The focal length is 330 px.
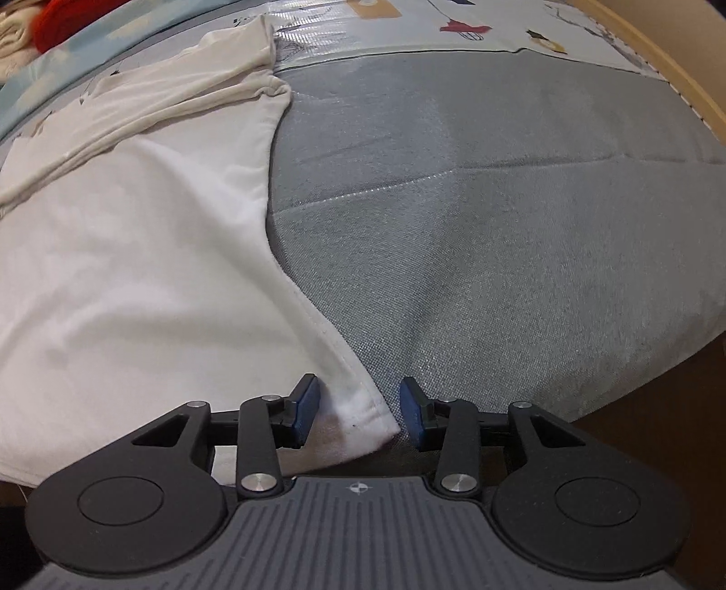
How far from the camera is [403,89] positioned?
0.868ft

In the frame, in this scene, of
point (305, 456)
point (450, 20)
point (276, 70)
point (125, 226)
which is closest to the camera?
point (305, 456)

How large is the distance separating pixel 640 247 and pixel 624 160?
0.341 feet

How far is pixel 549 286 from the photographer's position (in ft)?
0.606

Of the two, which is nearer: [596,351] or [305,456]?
[305,456]

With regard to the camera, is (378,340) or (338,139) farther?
(338,139)

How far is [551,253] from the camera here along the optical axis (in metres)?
0.193

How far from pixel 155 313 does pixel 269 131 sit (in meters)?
0.168

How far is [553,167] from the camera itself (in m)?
0.222

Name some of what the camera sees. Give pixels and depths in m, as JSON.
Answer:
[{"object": "grey cover", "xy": [499, 226], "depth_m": 0.202}]

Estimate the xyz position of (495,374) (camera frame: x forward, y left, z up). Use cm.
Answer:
(16.8, -7.1, -3.6)

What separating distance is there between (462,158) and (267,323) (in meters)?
0.176

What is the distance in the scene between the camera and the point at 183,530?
0.136ft

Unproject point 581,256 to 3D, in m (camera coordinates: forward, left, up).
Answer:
(0.192, -0.148, 0.033)

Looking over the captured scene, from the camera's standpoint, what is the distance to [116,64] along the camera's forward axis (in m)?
0.389

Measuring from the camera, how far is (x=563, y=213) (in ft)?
0.672

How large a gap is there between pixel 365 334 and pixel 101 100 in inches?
18.01

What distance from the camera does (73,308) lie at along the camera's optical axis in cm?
19.1
